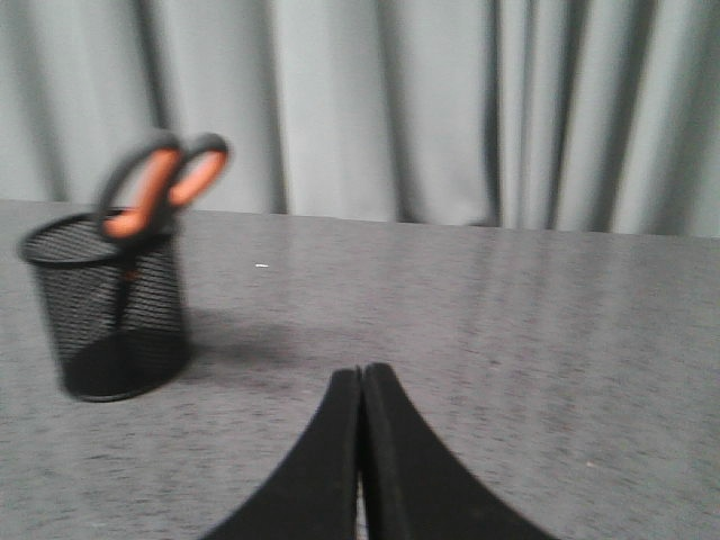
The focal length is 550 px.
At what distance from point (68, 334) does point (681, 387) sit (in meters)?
0.369

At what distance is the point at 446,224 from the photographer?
660 millimetres

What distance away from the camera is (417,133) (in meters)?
0.626

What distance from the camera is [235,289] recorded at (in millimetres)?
477

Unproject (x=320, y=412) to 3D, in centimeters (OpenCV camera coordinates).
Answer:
(-0.7, 2.6, 9.3)

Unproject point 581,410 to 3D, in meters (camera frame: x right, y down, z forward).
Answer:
(0.127, 0.089, 0.327)

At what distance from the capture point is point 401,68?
23.62 inches

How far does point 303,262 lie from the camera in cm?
52.5

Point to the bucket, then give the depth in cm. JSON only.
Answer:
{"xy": [110, 307], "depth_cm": 31.5}

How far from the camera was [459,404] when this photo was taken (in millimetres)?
332

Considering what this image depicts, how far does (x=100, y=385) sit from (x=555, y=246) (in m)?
0.415

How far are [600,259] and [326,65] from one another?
0.334 metres

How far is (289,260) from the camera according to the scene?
530 millimetres

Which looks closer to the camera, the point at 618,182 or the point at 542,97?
the point at 542,97

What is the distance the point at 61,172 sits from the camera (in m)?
0.726

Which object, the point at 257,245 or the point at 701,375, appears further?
the point at 257,245

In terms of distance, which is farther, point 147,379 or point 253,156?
point 253,156

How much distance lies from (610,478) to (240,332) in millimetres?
260
